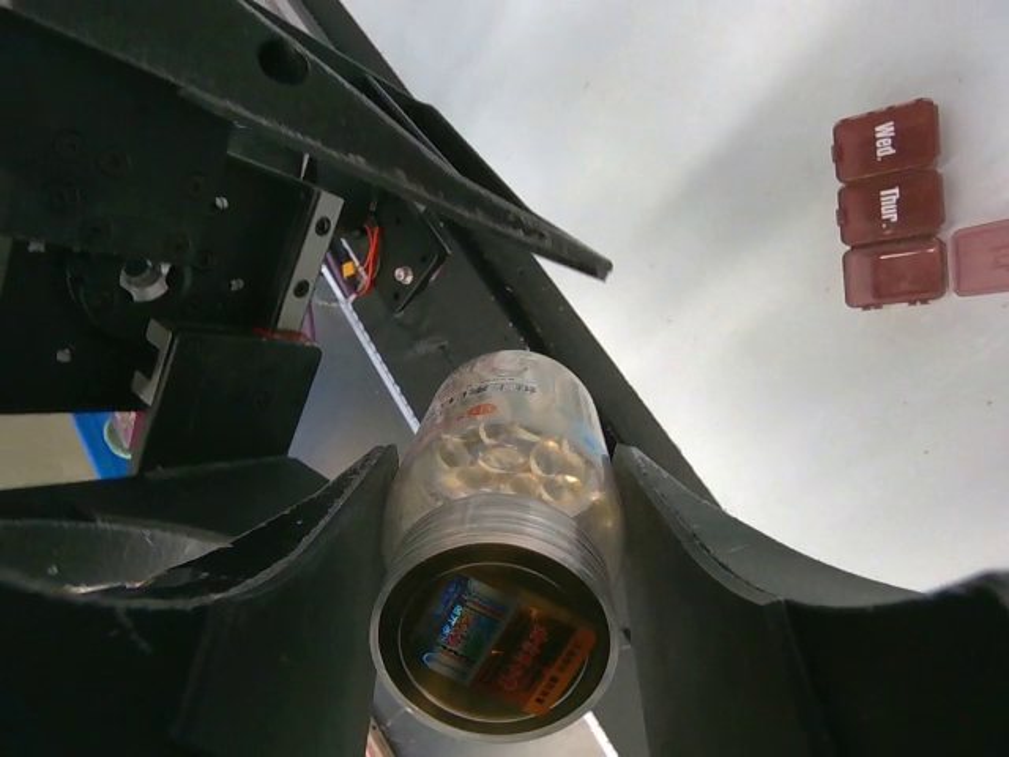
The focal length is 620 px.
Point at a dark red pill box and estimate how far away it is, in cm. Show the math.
Location: (888, 141)
Edges: (881, 111), (892, 171)
Size in pixels = √((892 - 881)² + (171 - 111)²) = 61 px
Real size ≈ 2.7 cm
Depth = focal length × real size / size in pixels = 620 × 2.7 / 61 = 27.4 cm
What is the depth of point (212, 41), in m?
0.11
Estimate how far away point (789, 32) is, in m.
0.30
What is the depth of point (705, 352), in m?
0.35
